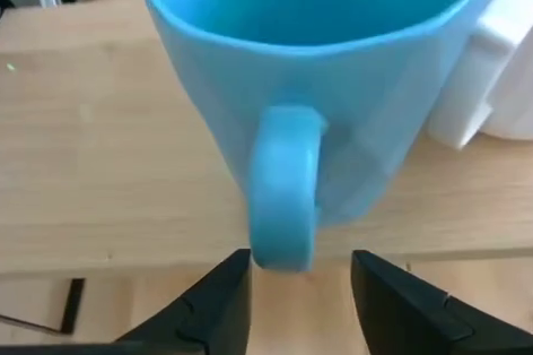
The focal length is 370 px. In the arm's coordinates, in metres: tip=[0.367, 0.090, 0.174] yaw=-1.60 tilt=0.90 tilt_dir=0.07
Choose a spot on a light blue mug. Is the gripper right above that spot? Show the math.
Light blue mug: pixel (305, 84)
Going straight down, the gripper lands at: (311, 263)
Error right in the image ≈ 0.002 m
Error up in the image ≈ 0.018 m
Image right, in the arm's axes = (cos(yaw), sin(yaw)) = (cos(-1.60), sin(-1.60)) = (-0.029, -1.000)
Image up, in the arm's axes = (-sin(yaw), cos(yaw)) = (1.000, -0.029)
Move = error right * image right + error up * image up = 0.002 * (-0.029, -1.000) + 0.018 * (1.000, -0.029) = (0.018, -0.003) m
New position = tip + move = (0.367, 0.090) + (0.018, -0.003) = (0.385, 0.087) m
Length of the move = sqrt(0.018^2 + (-0.003)^2) = 0.018 m
Lined up (within 0.02 m)? 0.018 < 0.02, so yes
